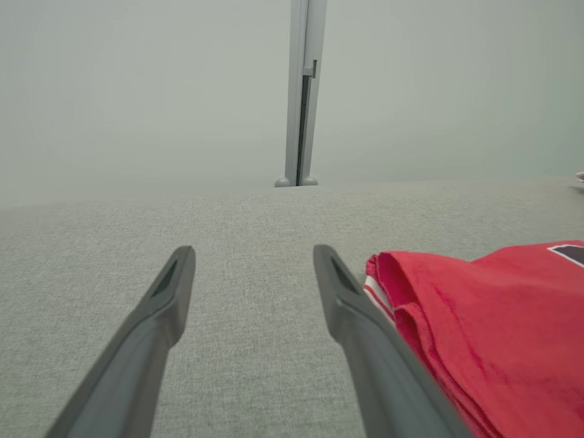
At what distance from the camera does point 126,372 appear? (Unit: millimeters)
57 mm
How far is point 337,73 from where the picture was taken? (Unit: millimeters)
663 mm
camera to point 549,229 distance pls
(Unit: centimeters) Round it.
33 cm
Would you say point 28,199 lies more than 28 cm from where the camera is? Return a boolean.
true
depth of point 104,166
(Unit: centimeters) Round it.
64 cm
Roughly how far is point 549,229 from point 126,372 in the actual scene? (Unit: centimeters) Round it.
42 cm
